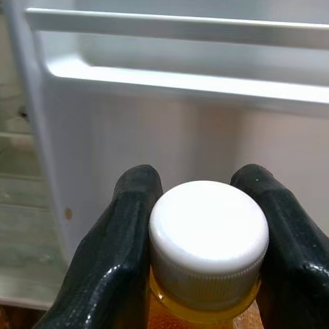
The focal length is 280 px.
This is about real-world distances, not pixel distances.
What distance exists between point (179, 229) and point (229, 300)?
0.020 m

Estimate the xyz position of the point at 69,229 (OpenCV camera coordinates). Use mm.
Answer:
(-104, 71, 312)

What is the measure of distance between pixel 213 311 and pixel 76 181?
0.245 m

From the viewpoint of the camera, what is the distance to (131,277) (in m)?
0.056

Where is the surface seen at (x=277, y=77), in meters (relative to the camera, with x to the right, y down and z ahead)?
(0.077, -0.059, 0.185)

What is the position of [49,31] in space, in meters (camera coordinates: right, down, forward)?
(-0.082, -0.095, 0.202)

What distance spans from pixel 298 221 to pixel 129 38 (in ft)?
0.578

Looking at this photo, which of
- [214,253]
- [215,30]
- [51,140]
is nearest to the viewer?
[214,253]

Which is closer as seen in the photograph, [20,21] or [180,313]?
[180,313]

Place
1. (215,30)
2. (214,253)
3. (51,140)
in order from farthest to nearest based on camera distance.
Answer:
1. (51,140)
2. (215,30)
3. (214,253)

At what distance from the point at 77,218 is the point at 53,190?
0.158 ft

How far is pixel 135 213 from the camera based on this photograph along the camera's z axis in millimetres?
68

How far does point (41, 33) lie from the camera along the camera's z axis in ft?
0.662

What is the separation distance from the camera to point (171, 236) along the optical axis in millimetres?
62

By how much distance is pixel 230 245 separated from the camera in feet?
0.196

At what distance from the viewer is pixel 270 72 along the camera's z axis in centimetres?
18.4

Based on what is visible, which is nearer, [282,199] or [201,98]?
[282,199]

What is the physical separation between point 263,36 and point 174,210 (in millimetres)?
147

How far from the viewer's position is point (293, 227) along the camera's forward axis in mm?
62

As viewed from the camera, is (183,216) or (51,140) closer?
(183,216)

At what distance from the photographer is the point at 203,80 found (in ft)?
0.629

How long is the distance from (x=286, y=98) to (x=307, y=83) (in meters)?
0.026

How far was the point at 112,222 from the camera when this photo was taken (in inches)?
2.55
